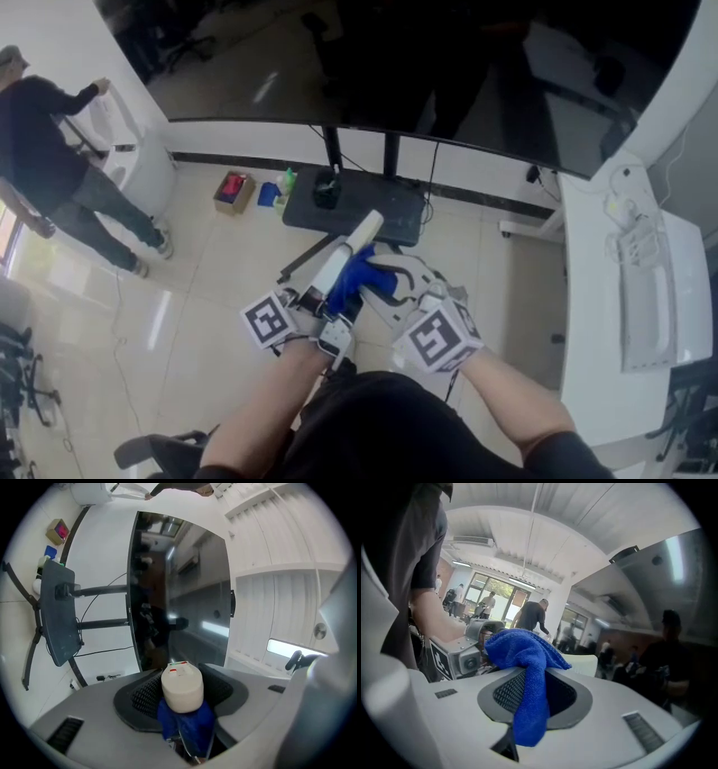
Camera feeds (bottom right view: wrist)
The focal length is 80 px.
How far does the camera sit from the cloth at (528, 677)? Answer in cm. 9 cm.
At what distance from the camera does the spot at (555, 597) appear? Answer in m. 2.74 m.
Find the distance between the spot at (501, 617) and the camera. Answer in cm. 387 cm.
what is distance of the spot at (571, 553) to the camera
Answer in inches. 55 in.
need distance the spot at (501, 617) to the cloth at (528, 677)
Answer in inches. 164 in.
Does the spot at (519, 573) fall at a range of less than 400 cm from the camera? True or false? True.
